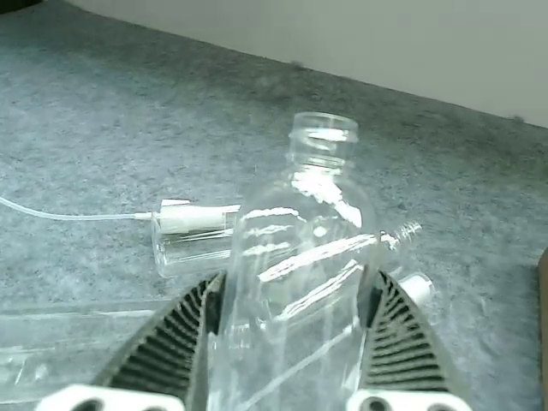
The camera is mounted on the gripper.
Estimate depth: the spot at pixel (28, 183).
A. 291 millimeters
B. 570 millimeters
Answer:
A
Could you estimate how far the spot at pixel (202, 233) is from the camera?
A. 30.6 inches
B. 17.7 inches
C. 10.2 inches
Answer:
C
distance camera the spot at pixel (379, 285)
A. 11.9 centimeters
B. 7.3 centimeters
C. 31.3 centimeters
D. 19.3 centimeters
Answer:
A
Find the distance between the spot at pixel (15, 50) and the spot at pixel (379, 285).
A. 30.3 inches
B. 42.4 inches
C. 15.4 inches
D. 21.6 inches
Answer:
D
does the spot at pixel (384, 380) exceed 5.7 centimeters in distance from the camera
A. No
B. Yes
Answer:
B
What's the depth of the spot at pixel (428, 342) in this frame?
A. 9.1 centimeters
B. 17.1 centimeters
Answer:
A
